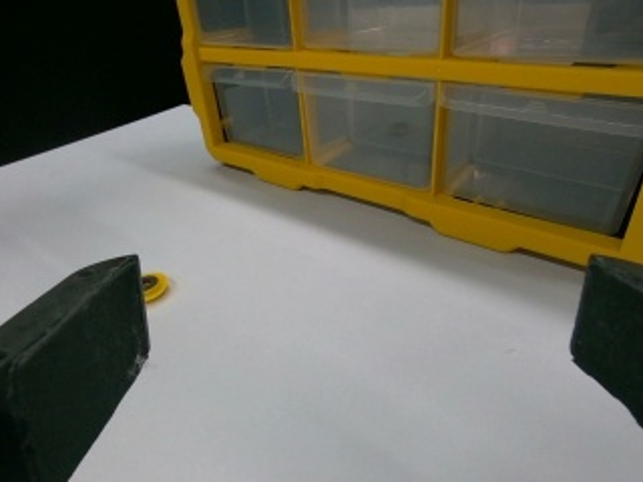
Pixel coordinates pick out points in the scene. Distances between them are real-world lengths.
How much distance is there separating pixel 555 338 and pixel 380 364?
91 millimetres

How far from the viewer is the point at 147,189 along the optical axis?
17.10 inches

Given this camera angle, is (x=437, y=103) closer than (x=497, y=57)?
No

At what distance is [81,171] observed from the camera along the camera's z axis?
494mm

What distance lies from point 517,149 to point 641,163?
0.06 meters

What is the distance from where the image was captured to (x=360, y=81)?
30.4 cm

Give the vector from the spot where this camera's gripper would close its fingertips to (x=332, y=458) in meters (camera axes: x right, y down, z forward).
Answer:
(-0.003, 0.084, 0.069)

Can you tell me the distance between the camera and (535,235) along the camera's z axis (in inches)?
10.71

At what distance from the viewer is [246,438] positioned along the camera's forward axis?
193 millimetres

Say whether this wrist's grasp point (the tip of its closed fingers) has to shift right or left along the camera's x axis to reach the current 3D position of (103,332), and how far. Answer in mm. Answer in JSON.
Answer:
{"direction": "left", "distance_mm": 46}

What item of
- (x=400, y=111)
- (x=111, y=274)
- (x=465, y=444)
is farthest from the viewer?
(x=400, y=111)

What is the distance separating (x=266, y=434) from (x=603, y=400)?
0.491ft

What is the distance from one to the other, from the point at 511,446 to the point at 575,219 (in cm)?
15.3

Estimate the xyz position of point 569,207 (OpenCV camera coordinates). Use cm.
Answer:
(15.1, -2.0, 26.7)

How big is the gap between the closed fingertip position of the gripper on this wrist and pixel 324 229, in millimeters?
227

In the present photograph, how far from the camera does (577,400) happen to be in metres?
0.19

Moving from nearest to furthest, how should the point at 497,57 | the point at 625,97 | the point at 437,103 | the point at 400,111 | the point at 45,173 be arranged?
the point at 625,97 < the point at 497,57 < the point at 437,103 < the point at 400,111 < the point at 45,173

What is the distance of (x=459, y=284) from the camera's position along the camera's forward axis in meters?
0.27

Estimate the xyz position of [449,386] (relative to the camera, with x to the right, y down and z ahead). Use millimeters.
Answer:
(60, 69, 206)

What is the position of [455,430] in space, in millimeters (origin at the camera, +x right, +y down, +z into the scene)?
(57, 81, 187)

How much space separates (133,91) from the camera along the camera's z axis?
1207 millimetres

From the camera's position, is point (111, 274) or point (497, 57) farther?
point (497, 57)

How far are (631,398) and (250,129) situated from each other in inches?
15.43

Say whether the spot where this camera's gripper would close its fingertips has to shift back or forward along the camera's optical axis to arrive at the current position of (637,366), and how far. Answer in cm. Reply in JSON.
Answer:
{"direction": "back", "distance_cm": 3.3}

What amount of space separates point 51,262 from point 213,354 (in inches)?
7.24

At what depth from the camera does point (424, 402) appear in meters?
0.20

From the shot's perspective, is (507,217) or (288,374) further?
(507,217)
